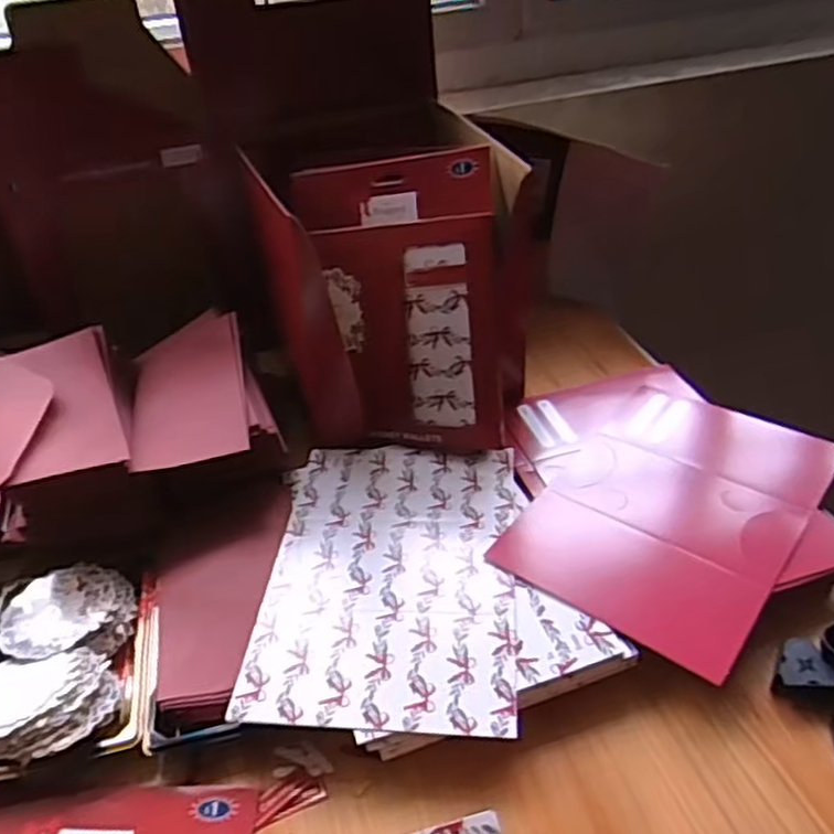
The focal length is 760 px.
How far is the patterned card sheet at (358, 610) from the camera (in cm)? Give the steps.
Edges: (228, 701), (517, 703)
True span ≈ 21.0 cm
Span in the image = √((517 − 228)² + (703 − 701)²) = 289 px
Depth = focal length × true span / span in the image = 760 × 21.0 / 289 = 55.2 cm
